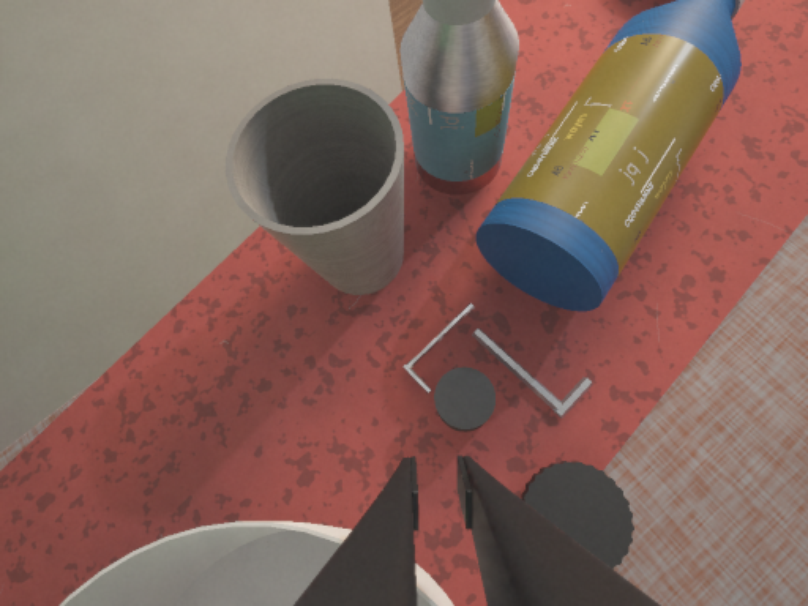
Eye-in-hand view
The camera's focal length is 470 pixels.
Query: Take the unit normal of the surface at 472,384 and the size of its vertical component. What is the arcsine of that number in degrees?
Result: ~90 degrees.
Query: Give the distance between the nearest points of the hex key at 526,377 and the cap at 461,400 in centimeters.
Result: ~1.5 cm.
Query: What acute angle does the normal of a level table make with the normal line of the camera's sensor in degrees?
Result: ~19 degrees.
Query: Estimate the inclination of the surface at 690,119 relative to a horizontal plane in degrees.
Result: ~44 degrees.
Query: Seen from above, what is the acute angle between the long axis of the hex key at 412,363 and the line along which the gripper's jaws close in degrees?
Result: ~42 degrees.
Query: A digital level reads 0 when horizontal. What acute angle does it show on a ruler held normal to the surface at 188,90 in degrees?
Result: ~0 degrees.
